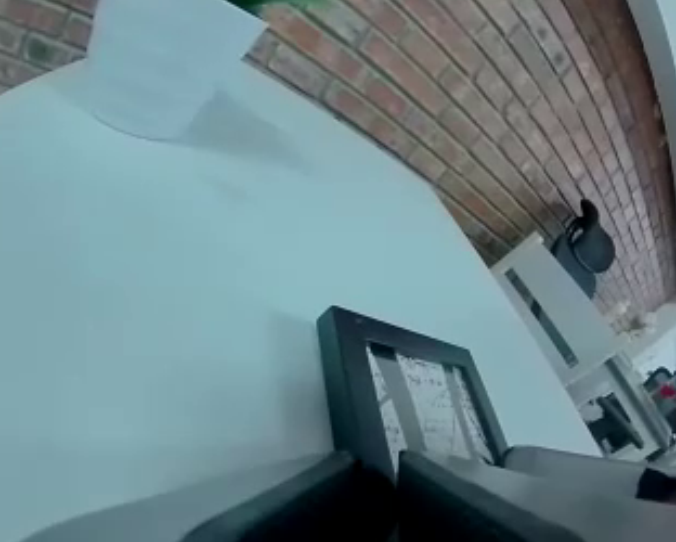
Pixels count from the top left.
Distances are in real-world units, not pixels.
Query: Straight-line distance, point (588, 465) to point (586, 360)?
Result: Around 63.6 cm.
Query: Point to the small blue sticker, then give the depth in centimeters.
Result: Not found.
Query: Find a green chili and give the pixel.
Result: Not visible.
Query: What distance is the white pot from the camera at?
Result: Around 15.4 cm.
Query: Give the 3D distance separating point (66, 254) and point (523, 55).
Result: Around 86.8 cm.
